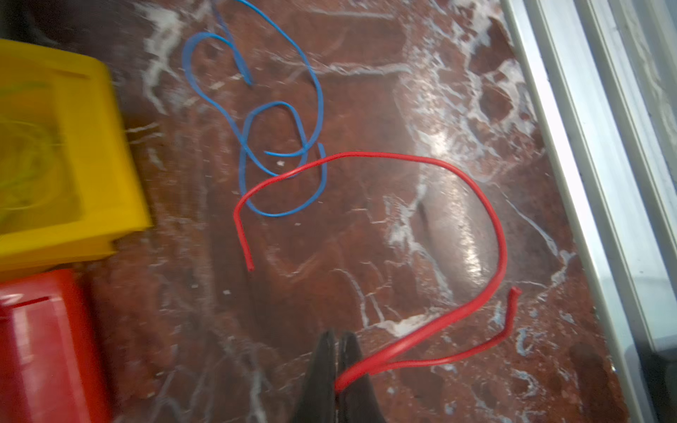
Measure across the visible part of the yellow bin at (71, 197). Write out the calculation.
True size ≈ 13.0 cm
Edge pixels: (75, 54), (75, 261)
Size in pixels = 261 − 54 = 207 px
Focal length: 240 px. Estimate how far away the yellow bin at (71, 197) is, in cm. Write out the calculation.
Depth = focal length × true size / size in pixels = 240 × 13.0 / 207 = 15.1 cm
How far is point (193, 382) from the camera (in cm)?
17.4
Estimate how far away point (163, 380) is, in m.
0.176
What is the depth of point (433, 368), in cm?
15.7
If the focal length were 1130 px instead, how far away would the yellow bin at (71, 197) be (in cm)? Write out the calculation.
Depth = focal length × true size / size in pixels = 1130 × 13.0 / 207 = 71.0 cm
